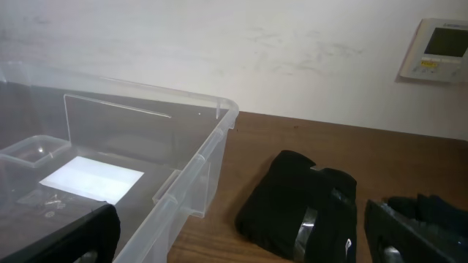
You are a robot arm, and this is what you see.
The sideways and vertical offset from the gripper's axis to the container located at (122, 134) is 0.19 m left and 0.10 m down.
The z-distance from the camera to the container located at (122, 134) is 0.40 m.
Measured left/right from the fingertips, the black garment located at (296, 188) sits 0.08 m right.
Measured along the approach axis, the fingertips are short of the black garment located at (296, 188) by 0.17 m.
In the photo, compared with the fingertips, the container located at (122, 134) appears higher.
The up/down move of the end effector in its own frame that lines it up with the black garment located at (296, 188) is 0.12 m down.
